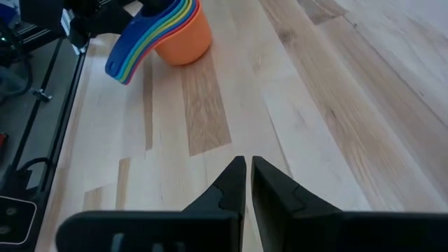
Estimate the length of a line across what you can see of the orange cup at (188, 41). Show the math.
Actual size ≈ 7.4 cm
Endpoints: (168, 63), (207, 21)
Apparent size = √((207 - 168)² + (63 - 21)²) = 57 px
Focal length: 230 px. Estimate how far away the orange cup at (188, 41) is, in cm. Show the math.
Depth = focal length × actual size / apparent size = 230 × 7.4 / 57 = 29.9 cm
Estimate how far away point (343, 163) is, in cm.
18.2
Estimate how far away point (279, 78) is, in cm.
24.6
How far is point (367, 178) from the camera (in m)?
0.171
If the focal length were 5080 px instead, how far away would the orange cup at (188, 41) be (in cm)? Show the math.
Depth = focal length × actual size / apparent size = 5080 × 7.4 / 57 = 659.5 cm
